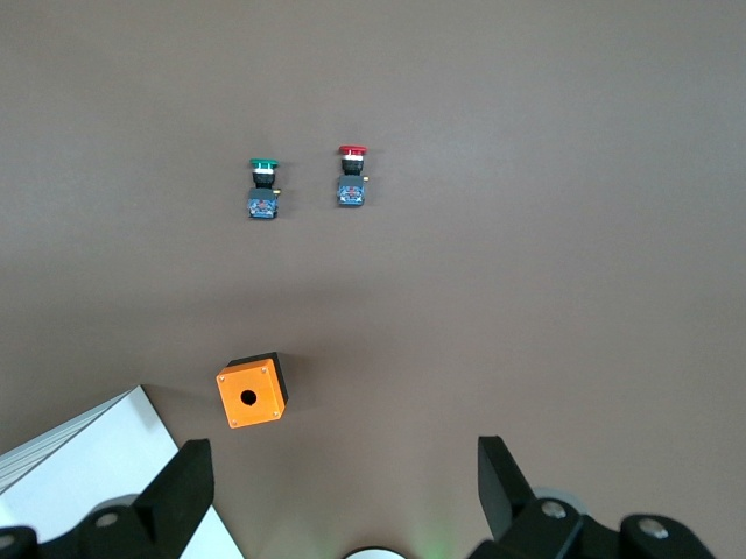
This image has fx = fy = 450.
- need width of the orange box at pixel (252,389)
A) 0.02 m
B) 0.08 m
C) 0.04 m
- B) 0.08 m
